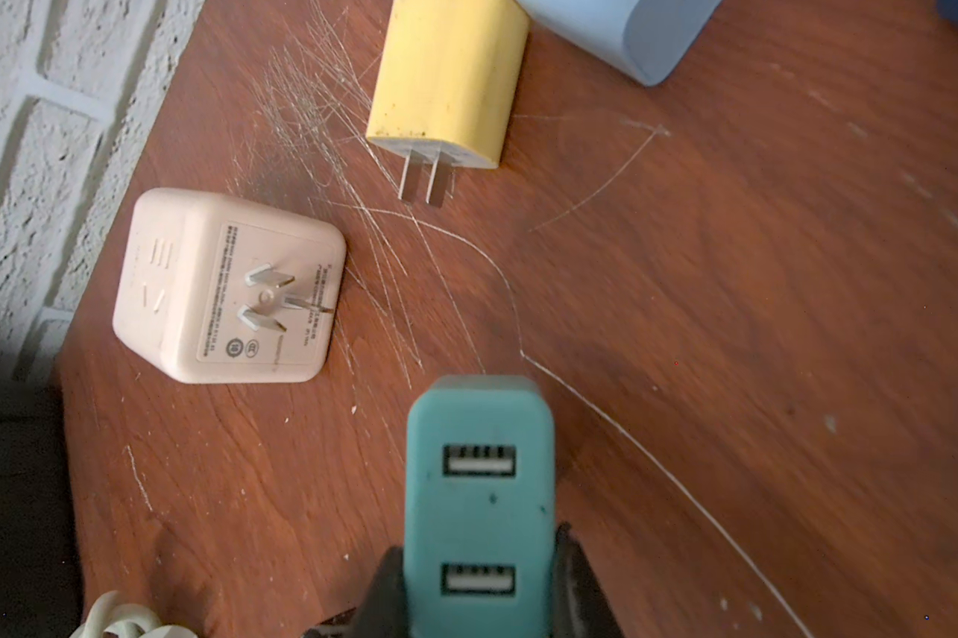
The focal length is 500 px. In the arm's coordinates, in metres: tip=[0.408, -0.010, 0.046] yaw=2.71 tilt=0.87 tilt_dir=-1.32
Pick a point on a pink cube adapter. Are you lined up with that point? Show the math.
Pink cube adapter: pixel (229, 289)
Spot straight below the gripper: (493, 577)
Gap right in the picture: about -0.098 m
Gap up in the picture: about 0.060 m
Picture right, in the arm's axes = (cos(yaw), sin(yaw)) = (cos(2.71), sin(2.71)) = (-0.908, 0.418)
Picture up, in the arm's axes = (-sin(yaw), cos(yaw)) = (-0.418, -0.908)
Move = gap right * picture right + gap up * picture up = -0.098 * (-0.908, 0.418) + 0.060 * (-0.418, -0.908) = (0.064, -0.095) m
Target = tip + move = (0.408, -0.010) + (0.064, -0.095) = (0.472, -0.105) m
Length of the move = sqrt(0.064^2 + (-0.095)^2) = 0.115 m
Lined up (within 0.02 m)? 0.115 >= 0.02, so no
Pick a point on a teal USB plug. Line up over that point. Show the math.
Teal USB plug: pixel (476, 470)
Spot straight below the gripper: (493, 577)
Gap right in the picture: about 0.008 m (measured parallel to the ground, though from here the point appears left of the landing spot)
Gap up in the picture: about 0.020 m
Picture right, in the arm's axes = (cos(yaw), sin(yaw)) = (cos(2.71), sin(2.71)) = (-0.908, 0.418)
Picture up, in the arm's axes = (-sin(yaw), cos(yaw)) = (-0.418, -0.908)
Move = gap right * picture right + gap up * picture up = 0.008 * (-0.908, 0.418) + 0.020 * (-0.418, -0.908) = (-0.016, -0.015) m
Target = tip + move = (0.408, -0.010) + (-0.016, -0.015) = (0.392, -0.025) m
Length of the move = sqrt((-0.016)^2 + (-0.015)^2) = 0.022 m
Lined up to begin with (within 0.02 m)? 0.022 >= 0.02, so no
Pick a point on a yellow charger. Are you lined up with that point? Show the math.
Yellow charger: pixel (446, 75)
Spot straight below the gripper: (493, 577)
Gap right in the picture: about -0.024 m
Gap up in the picture: about 0.111 m
Picture right, in the arm's axes = (cos(yaw), sin(yaw)) = (cos(2.71), sin(2.71)) = (-0.908, 0.418)
Picture up, in the arm's axes = (-sin(yaw), cos(yaw)) = (-0.418, -0.908)
Move = gap right * picture right + gap up * picture up = -0.024 * (-0.908, 0.418) + 0.111 * (-0.418, -0.908) = (-0.025, -0.111) m
Target = tip + move = (0.408, -0.010) + (-0.025, -0.111) = (0.383, -0.121) m
Length of the move = sqrt((-0.025)^2 + (-0.111)^2) = 0.114 m
Lined up (within 0.02 m)? 0.114 >= 0.02, so no
